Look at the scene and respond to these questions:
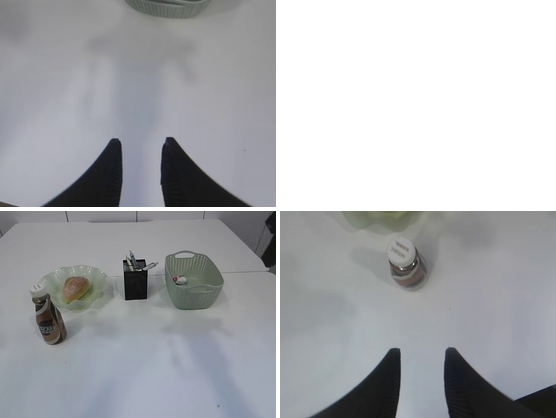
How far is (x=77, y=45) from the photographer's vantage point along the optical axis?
1.333 feet

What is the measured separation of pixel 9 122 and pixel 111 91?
0.610ft

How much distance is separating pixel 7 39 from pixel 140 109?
269 millimetres

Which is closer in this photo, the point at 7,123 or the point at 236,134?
the point at 236,134

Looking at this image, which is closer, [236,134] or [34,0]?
[236,134]

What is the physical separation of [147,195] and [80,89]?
0.683ft

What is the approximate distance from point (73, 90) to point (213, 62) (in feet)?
0.790

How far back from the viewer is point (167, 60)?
15.26 inches

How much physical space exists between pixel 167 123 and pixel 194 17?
0.183 meters

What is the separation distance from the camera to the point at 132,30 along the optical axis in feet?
1.301

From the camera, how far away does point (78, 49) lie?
40.6 cm

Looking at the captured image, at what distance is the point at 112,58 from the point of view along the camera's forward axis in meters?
0.398

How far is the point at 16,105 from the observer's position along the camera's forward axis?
16.29 inches

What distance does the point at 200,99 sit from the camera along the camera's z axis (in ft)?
1.244

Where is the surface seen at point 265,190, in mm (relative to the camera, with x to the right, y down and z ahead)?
(197, 133, 363)

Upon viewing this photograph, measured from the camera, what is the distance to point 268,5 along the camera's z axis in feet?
1.225

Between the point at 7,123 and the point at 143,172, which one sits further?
the point at 7,123

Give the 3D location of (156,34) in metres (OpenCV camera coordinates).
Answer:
(0.031, -0.116, 0.392)

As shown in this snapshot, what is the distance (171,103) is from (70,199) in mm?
324

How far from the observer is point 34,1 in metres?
0.419

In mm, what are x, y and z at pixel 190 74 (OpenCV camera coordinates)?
(86, -48, 383)
